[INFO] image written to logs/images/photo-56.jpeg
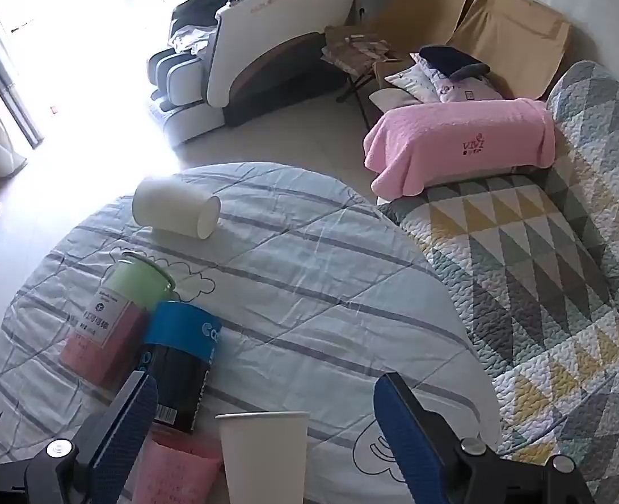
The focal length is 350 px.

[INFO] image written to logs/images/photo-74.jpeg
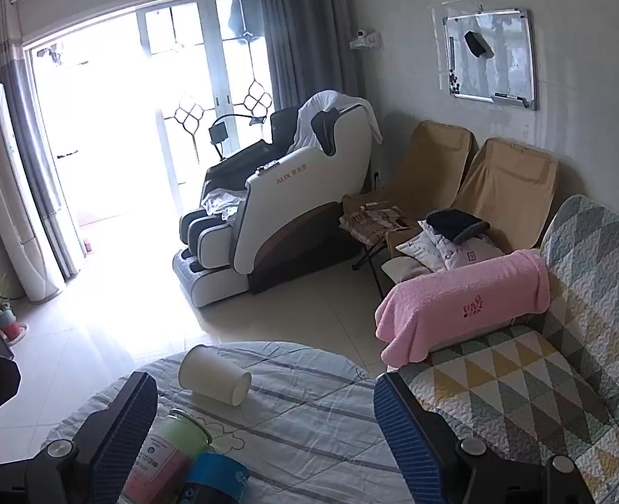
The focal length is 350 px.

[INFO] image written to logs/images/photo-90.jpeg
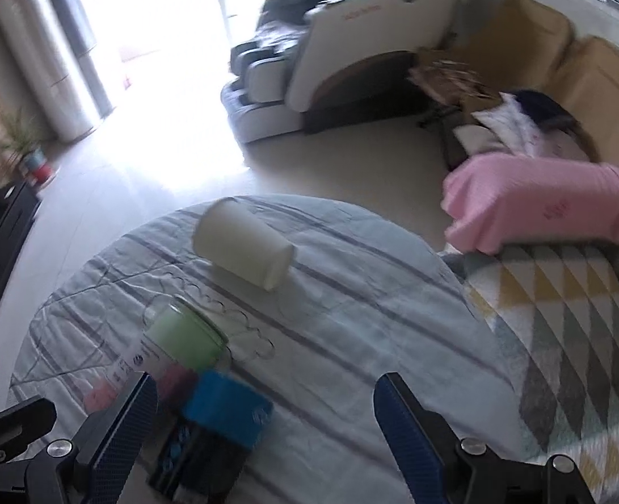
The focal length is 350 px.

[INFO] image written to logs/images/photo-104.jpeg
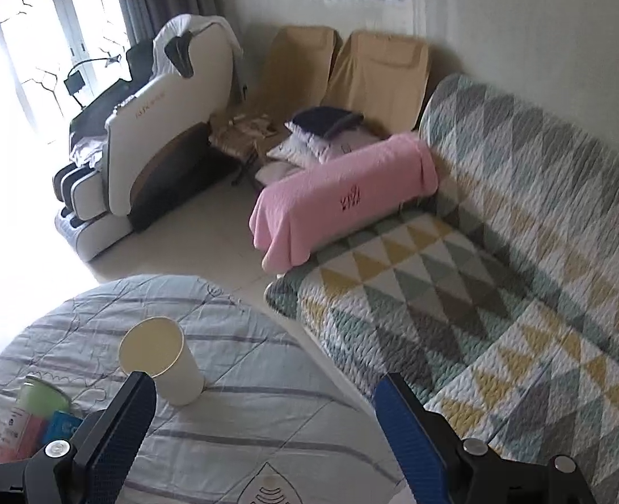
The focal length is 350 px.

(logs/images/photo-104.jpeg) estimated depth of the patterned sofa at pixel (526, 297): 88 cm
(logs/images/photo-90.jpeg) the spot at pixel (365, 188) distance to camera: 154 cm
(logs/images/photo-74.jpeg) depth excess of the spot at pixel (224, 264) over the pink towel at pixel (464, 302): 96 cm
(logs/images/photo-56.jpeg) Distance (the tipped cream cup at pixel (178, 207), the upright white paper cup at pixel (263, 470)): 28 cm
